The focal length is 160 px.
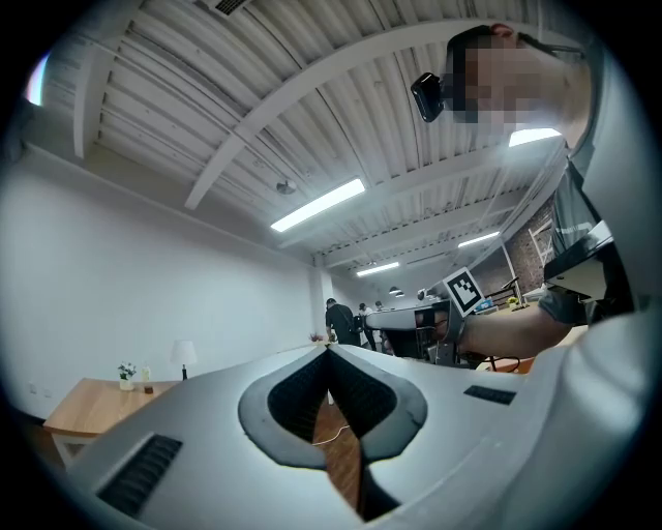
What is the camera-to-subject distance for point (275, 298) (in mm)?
2241

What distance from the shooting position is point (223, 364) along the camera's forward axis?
4.322 ft

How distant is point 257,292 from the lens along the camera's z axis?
6.535 feet

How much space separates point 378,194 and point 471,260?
4189mm

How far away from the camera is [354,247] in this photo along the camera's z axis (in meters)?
3.18

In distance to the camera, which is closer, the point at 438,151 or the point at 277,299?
the point at 438,151

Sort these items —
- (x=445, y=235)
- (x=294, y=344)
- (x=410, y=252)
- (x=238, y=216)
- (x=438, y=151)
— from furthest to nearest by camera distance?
(x=410, y=252) > (x=445, y=235) > (x=294, y=344) > (x=238, y=216) > (x=438, y=151)

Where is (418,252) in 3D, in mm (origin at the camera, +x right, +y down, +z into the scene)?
(2304, -275, 3745)

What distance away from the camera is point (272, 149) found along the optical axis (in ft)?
3.89

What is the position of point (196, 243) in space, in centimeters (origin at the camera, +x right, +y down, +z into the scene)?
(-151.1, -21.2, 142.5)

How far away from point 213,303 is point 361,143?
2.24 meters

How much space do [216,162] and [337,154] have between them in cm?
110.0

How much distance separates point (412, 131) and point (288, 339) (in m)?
3.00

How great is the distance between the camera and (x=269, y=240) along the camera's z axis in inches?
90.68

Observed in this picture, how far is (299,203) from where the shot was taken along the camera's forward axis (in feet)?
6.33

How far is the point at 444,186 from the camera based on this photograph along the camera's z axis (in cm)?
178.5

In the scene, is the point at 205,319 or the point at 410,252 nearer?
the point at 205,319

